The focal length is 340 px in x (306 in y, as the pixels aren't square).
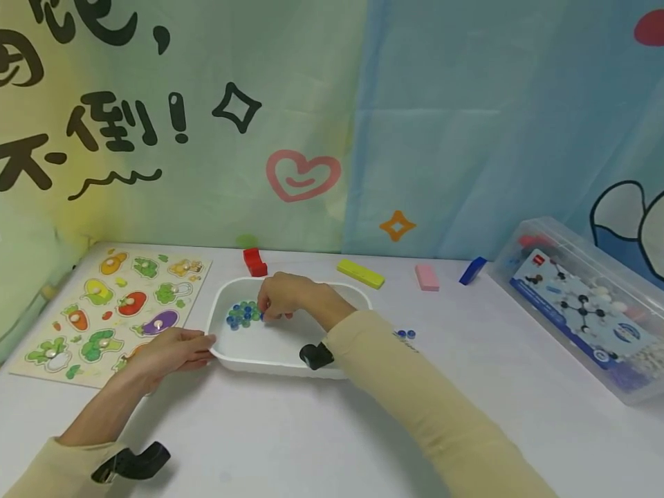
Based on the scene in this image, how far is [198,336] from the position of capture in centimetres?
44.2

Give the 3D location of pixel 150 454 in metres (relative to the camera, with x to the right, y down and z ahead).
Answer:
(-0.193, 0.246, 0.340)

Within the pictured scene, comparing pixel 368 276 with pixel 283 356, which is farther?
pixel 368 276

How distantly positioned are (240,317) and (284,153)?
304 mm

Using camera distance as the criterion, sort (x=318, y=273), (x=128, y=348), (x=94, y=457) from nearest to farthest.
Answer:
(x=94, y=457), (x=128, y=348), (x=318, y=273)

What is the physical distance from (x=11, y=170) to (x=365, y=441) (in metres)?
0.622

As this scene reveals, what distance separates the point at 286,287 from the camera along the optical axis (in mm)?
470

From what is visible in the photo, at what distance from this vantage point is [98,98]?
0.449m

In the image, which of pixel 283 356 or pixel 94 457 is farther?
pixel 283 356

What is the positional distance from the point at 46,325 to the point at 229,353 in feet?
0.998

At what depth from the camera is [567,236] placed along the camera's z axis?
0.589 m

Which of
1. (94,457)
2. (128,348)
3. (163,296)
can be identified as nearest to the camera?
(94,457)

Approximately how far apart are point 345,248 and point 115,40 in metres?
0.521

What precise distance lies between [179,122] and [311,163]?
208 mm

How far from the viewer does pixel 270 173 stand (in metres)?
0.552

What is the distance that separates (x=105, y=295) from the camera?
542 millimetres

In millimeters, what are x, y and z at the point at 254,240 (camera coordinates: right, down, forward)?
(-158, -19, 683)

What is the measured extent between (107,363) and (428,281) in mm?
561

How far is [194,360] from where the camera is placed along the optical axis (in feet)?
1.532

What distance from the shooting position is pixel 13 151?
397mm

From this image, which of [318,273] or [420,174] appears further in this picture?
[318,273]

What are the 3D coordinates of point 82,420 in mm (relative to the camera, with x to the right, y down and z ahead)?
(-249, 193, 310)

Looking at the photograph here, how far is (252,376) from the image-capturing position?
485mm
